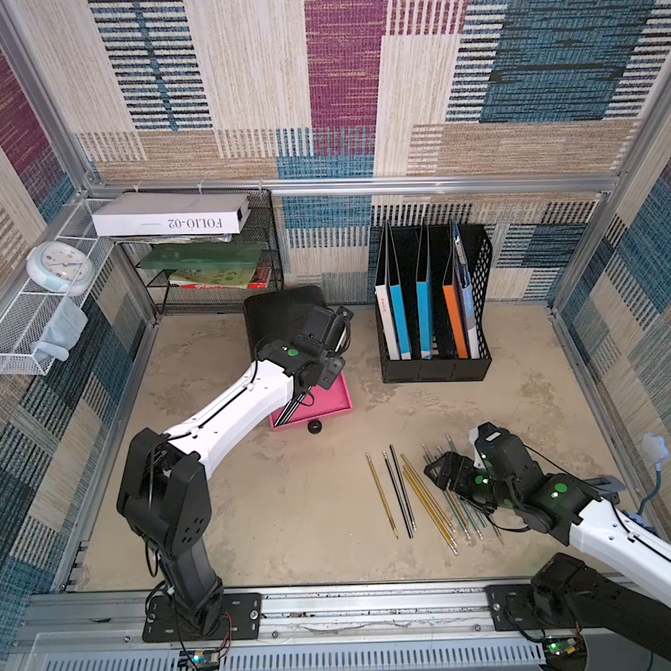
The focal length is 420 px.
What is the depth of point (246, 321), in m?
0.99
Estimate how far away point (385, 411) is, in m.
1.02
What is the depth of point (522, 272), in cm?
119.2
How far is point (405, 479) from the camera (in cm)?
90.8
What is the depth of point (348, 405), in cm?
89.2
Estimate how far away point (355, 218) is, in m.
1.05
